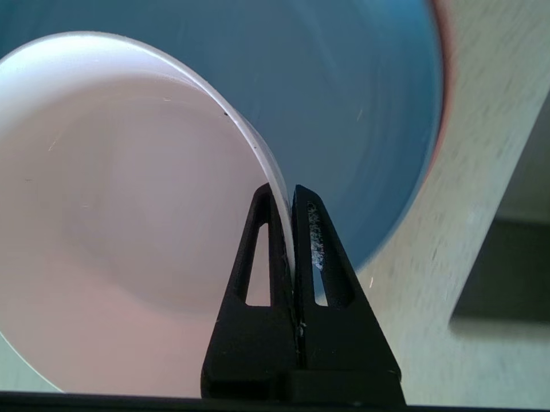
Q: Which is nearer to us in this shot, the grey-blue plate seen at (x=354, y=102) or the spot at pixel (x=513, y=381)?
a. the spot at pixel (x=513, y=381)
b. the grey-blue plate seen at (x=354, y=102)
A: b.
